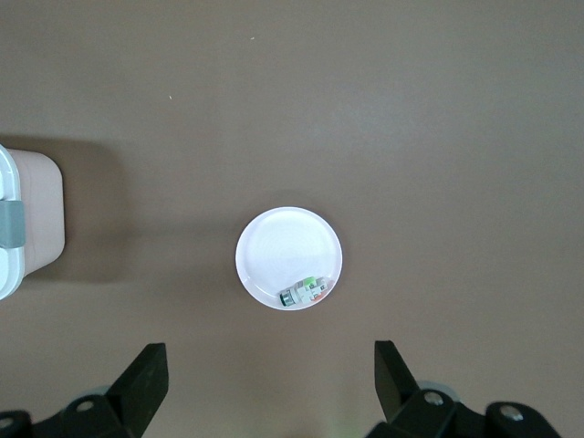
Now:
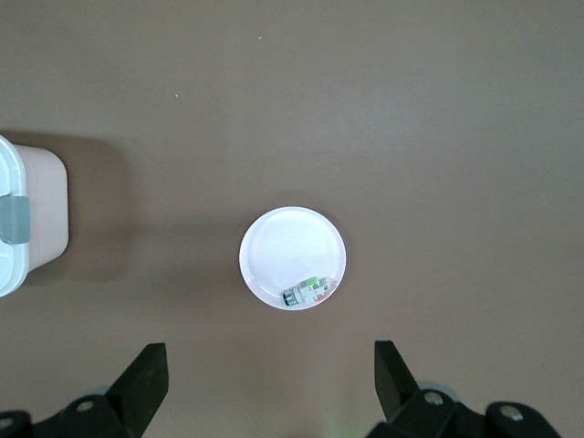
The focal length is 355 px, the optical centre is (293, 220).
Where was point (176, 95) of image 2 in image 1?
[170, 97]
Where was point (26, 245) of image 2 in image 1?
[21, 249]
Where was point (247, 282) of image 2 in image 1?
[244, 282]
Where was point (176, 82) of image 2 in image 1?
[170, 84]
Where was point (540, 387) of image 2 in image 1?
[540, 384]
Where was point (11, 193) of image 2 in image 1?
[5, 198]
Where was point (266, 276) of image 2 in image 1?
[263, 277]
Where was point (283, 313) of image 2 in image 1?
[280, 313]
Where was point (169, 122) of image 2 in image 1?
[163, 124]
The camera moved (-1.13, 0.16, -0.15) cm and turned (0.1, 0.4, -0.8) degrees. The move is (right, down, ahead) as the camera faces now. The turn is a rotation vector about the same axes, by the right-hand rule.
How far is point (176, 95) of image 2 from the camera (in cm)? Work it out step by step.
Match in image 1: (170, 97)
Lens distortion: small
With the camera's turn undone = (170, 97) rotated by (-0.1, -0.4, 0.8) degrees = (169, 96)
Disparity in x = 169 − 176 = -7 px, too small to triangulate
Depth by eye ≈ 59.1 cm
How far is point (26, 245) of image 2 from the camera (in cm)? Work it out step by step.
Match in image 1: (21, 249)
Lens distortion: small
With the camera's turn undone = (21, 249) rotated by (-0.1, -0.4, 0.8) degrees = (17, 246)
Disparity in x = 17 − 26 = -9 px, too small to triangulate
Depth by eye ≈ 48.7 cm
